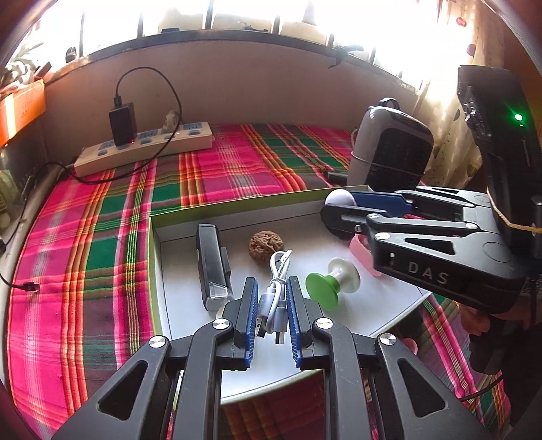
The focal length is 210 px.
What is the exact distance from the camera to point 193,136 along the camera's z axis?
0.293 meters

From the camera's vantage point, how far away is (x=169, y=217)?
0.525 ft

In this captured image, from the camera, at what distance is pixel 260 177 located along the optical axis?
0.890ft

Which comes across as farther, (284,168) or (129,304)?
(284,168)

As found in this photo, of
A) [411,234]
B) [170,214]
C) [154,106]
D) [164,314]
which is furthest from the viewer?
[154,106]

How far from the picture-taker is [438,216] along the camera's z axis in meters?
0.121

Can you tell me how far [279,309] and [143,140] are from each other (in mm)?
328

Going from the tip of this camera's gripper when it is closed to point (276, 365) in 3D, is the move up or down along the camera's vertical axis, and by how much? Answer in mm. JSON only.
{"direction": "down", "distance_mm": 59}

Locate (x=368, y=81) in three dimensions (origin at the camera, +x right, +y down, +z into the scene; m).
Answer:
(0.262, -0.400, 0.410)

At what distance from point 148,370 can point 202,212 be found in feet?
0.450

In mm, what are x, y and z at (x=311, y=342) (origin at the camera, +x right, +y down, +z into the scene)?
(16, 44, 73)

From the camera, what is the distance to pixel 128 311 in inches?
5.08

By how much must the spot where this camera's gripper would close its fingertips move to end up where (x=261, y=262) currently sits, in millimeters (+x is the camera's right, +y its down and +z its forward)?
(-7, -8, 40)

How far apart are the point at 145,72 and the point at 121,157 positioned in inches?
7.33

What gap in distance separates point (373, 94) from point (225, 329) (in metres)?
0.640

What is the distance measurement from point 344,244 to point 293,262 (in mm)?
62

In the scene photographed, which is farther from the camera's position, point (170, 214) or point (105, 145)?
point (105, 145)

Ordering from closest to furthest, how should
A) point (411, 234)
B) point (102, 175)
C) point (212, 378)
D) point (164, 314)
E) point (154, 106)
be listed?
1. point (212, 378)
2. point (411, 234)
3. point (164, 314)
4. point (102, 175)
5. point (154, 106)

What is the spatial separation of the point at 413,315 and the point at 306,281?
0.123 m

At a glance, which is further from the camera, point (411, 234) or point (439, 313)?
point (439, 313)

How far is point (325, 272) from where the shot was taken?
0.182 m

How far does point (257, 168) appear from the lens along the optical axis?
28.8 centimetres

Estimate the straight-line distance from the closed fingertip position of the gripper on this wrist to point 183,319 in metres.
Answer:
0.071

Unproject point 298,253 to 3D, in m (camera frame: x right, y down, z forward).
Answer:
(0.026, 0.022, 0.192)

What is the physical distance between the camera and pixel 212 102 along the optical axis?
1.183 feet

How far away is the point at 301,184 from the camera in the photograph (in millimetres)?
269

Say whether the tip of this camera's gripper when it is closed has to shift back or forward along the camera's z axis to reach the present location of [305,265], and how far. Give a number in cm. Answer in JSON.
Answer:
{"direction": "forward", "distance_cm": 5.3}
